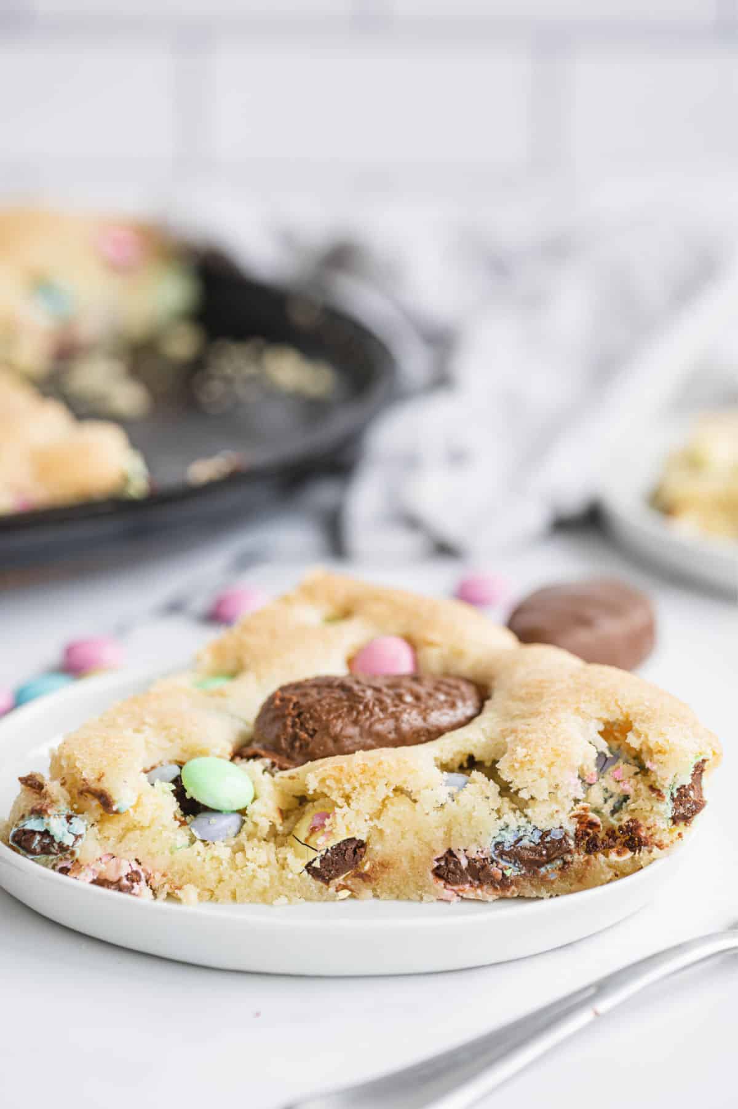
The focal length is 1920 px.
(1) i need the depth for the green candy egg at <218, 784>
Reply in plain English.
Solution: Somewhere near 34.6 cm.
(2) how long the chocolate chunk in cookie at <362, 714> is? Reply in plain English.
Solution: close to 4.3 cm
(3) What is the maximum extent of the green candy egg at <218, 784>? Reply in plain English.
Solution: My estimate is 1.4 cm.
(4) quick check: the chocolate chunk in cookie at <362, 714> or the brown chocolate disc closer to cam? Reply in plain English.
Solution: The chocolate chunk in cookie, it seems.
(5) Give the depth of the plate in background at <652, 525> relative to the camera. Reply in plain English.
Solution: Estimated at 51.9 cm.
